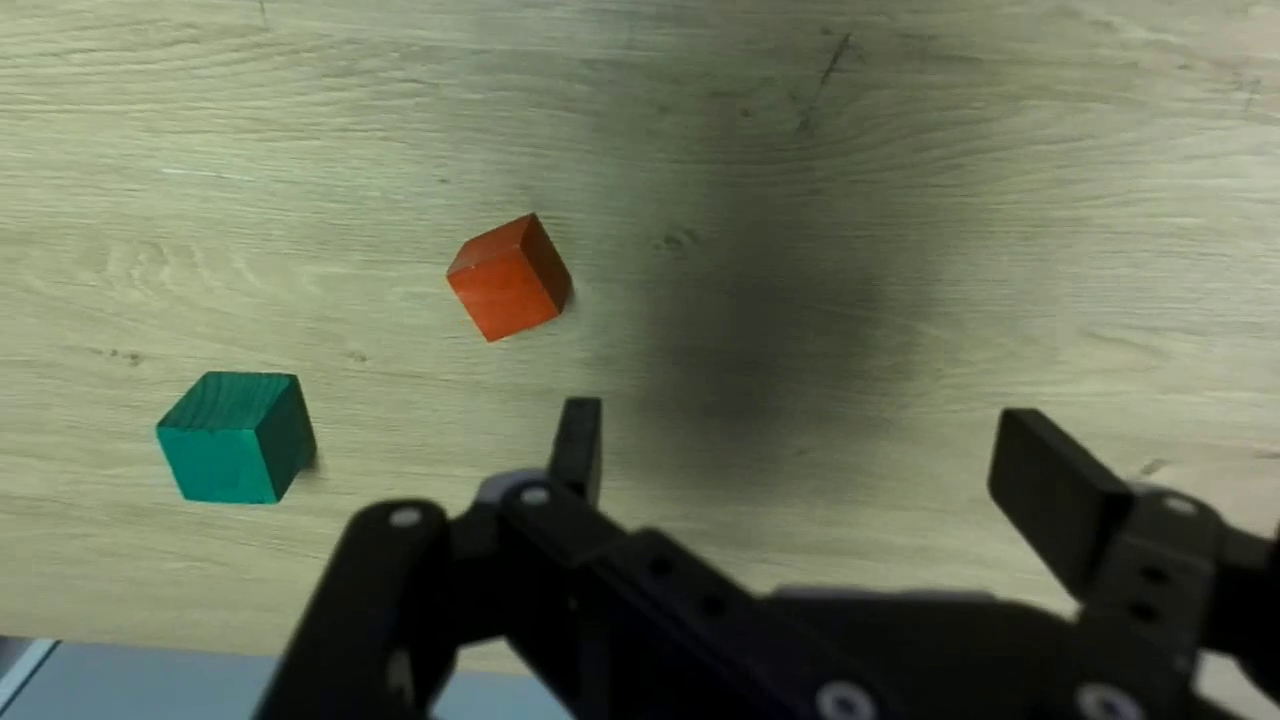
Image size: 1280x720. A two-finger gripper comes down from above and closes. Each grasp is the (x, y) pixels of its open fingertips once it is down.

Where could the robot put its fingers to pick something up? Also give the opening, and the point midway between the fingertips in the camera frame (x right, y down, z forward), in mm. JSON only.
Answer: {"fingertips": [[441, 296], [578, 210]], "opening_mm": 83, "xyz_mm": [-66, -51, 348]}

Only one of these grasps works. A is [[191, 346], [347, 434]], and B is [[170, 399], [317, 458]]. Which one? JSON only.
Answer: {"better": "B", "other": "slips"}

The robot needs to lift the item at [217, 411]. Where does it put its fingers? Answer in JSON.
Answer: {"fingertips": [[170, 392], [314, 471]]}

